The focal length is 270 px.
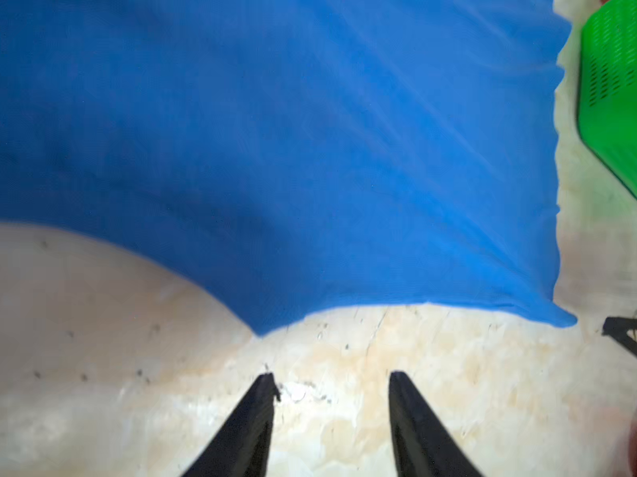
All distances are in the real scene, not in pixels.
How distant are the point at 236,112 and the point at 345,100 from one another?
2.98 inches

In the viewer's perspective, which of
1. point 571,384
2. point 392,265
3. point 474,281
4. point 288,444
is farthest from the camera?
point 571,384

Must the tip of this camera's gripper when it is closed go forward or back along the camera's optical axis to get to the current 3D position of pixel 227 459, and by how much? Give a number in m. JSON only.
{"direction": "back", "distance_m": 0.034}

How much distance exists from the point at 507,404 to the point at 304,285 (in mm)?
248

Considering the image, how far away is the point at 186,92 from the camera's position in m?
0.144

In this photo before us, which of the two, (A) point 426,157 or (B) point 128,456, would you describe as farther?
(A) point 426,157

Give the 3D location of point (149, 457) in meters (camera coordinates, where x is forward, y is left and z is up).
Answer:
(0.134, 0.081, -0.099)

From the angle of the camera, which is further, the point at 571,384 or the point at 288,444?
the point at 571,384

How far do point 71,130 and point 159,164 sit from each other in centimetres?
3.5

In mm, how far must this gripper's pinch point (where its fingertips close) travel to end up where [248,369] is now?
77

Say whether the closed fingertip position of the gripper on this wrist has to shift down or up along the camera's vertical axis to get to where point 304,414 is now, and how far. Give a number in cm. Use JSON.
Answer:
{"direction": "down", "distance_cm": 5.2}

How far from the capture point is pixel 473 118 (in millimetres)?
248

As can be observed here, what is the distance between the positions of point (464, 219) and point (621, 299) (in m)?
0.392

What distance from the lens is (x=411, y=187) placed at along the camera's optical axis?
0.206 meters

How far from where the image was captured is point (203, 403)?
145 millimetres

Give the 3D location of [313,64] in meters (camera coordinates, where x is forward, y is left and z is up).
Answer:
(0.176, 0.003, 0.107)

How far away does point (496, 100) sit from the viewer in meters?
0.267

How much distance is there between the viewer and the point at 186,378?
14.2 centimetres

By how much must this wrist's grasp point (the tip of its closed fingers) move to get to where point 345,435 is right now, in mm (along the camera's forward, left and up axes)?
(85, -15, -73)

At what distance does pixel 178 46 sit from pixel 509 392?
1.227 feet

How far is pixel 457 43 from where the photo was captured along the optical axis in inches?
9.61

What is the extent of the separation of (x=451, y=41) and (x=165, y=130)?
254 mm

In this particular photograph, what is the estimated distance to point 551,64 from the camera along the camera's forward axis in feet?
1.031

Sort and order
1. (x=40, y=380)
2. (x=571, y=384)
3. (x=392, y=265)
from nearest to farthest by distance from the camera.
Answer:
1. (x=40, y=380)
2. (x=392, y=265)
3. (x=571, y=384)

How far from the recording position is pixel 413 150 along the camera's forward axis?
0.686 ft

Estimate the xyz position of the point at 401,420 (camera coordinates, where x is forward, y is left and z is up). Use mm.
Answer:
(80, -25, -51)

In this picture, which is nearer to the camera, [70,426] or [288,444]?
[70,426]
